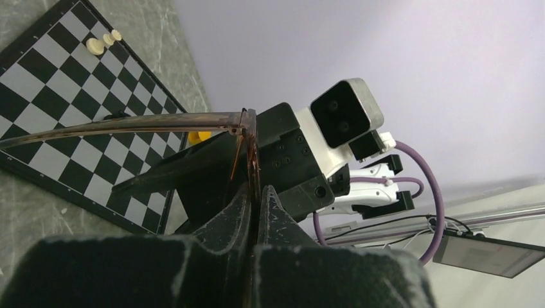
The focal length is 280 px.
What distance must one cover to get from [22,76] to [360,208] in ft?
1.677

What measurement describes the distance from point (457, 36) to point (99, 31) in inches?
30.51

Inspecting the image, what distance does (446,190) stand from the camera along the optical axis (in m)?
0.779

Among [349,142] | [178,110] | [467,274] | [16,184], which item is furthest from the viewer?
[467,274]

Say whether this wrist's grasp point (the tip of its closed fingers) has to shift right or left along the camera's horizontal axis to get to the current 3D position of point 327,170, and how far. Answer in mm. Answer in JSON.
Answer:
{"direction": "right", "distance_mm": 50}

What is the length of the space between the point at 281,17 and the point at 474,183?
2.294 feet

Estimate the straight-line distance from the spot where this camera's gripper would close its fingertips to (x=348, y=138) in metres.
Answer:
0.093

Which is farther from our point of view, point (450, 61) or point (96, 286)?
point (450, 61)

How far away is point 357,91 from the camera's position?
19.7 cm

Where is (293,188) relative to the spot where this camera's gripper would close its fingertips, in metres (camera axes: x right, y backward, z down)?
(0.020, -0.036, 0.004)

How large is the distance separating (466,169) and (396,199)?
476 mm

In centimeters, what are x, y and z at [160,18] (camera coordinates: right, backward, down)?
(-27.6, -68.7, -34.2)

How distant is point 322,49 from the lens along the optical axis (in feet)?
2.429

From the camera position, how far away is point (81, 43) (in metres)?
0.425

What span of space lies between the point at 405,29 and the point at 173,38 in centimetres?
59.1

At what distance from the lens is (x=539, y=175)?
71.8 cm

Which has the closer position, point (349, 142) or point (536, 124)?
point (349, 142)

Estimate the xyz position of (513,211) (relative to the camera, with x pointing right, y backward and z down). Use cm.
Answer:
(64.6, -73.2, 14.9)

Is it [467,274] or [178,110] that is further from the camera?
[467,274]

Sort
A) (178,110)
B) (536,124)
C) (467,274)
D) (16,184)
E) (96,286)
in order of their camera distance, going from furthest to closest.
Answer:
(467,274)
(536,124)
(178,110)
(16,184)
(96,286)

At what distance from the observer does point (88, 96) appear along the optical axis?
41.3 centimetres

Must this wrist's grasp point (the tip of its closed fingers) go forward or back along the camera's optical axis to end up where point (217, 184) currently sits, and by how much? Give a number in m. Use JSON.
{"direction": "forward", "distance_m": 0.046}

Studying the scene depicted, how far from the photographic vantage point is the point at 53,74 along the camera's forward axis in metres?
0.370

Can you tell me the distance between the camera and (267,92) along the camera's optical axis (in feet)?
2.644

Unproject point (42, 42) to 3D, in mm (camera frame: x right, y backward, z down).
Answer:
(-308, -369, -152)

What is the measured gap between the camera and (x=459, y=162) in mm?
754

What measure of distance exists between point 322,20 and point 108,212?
655 mm
